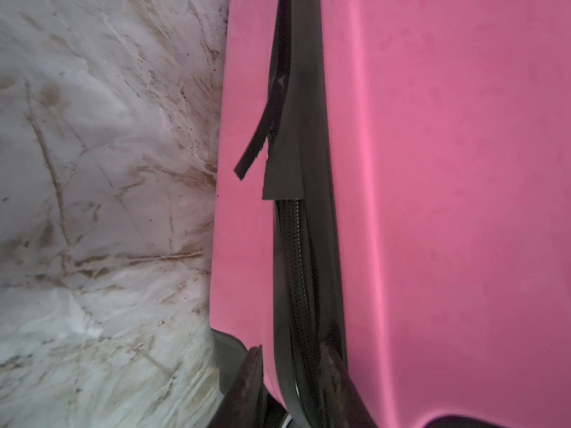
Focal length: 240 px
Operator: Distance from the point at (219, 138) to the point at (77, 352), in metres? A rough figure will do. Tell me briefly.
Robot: A string stretched from the point at (77, 352) to the point at (219, 138) would measure 0.17 metres.
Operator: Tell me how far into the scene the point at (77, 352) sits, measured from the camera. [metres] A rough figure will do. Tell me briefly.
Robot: The depth of the point at (77, 352) is 0.14 metres.
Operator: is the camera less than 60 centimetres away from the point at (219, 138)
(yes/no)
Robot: yes
